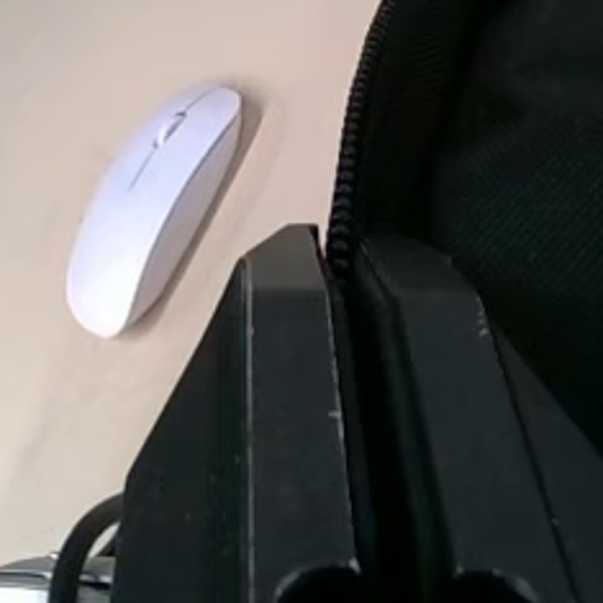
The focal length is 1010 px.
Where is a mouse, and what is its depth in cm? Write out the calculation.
Location: (157, 193)
Opposite edges: (83, 324), (216, 84)
Span in the image = sqrt((216 - 83)**2 + (324 - 84)**2) = 274 px
True span ~ 11.0 cm
Depth = focal length * true span / span in the image = 1010 * 11.0 / 274 = 40.5 cm
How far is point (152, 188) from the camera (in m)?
0.404
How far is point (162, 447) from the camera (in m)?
0.069
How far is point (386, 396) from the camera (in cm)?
7.2
